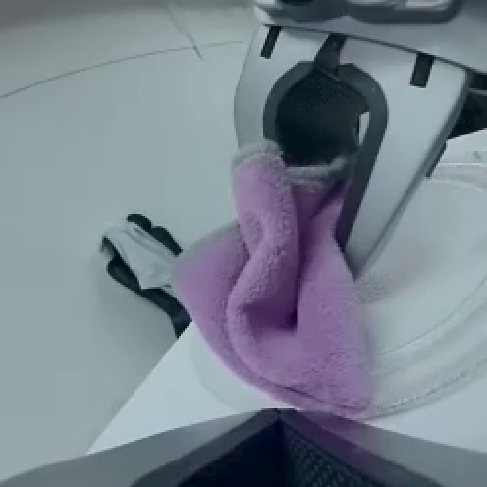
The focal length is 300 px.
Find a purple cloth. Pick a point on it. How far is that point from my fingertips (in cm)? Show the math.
Where the fingertips would meet: at (295, 399), depth ≈ 11.0 cm
Purple cloth: at (268, 287), depth ≈ 11.2 cm
Forward = object depth - fingertip depth = 11.2 - 11.0 = 0.2 cm
Right of the fingertips ≈ -1.1 cm
Down from the fingertips ≈ -4.4 cm
Total distance = √(forward² + right² + down²) = √(0.2² + (-1.1)² + (-4.4)²) = 4.5 cm
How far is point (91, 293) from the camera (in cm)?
147.7
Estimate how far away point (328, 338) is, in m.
0.109
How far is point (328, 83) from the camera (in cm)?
11.8
